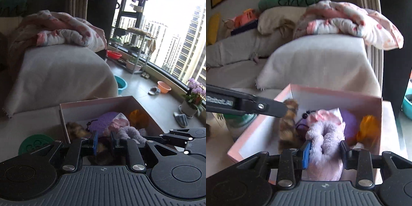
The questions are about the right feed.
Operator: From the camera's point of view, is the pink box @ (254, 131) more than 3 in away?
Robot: yes
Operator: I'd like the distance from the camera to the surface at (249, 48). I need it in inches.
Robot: approximately 40.5 in
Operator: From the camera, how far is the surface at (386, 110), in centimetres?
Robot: approximately 28.5 cm
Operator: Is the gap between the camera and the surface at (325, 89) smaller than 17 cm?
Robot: no
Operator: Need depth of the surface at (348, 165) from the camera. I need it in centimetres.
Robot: approximately 9.1 cm
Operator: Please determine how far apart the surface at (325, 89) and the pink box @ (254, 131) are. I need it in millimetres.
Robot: approximately 154 mm
